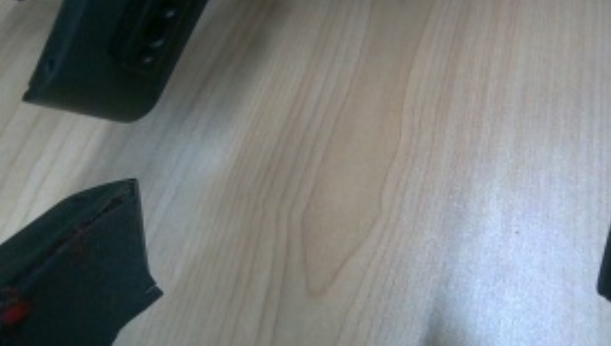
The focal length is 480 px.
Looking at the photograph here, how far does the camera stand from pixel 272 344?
0.426ft

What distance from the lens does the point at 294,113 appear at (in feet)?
0.551

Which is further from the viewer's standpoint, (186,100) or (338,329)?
(186,100)

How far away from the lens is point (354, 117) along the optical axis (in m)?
0.167

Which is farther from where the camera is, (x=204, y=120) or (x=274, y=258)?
(x=204, y=120)

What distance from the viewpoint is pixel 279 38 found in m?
0.185

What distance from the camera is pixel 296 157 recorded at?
6.26 inches

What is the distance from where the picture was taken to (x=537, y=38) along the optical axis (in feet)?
0.604

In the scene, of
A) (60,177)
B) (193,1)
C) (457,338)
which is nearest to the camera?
(193,1)

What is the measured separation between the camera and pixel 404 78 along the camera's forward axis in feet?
0.575

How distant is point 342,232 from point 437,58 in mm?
80

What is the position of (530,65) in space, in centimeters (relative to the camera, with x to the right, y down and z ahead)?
(8.5, -4.1, 17.8)

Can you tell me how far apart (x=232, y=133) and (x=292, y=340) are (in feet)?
0.235

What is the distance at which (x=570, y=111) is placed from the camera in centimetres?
16.7

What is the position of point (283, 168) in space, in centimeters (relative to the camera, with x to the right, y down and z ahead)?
(-0.7, -0.1, 15.7)

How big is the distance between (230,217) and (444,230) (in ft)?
0.217

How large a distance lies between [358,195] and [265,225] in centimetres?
3.1

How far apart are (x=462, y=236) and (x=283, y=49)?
95 millimetres

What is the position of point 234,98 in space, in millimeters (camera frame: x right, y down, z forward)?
(-25, -26, 172)

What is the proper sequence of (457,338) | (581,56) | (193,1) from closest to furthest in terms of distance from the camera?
(193,1)
(457,338)
(581,56)

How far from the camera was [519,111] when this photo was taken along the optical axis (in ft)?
0.548

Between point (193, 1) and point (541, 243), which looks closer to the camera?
point (193, 1)
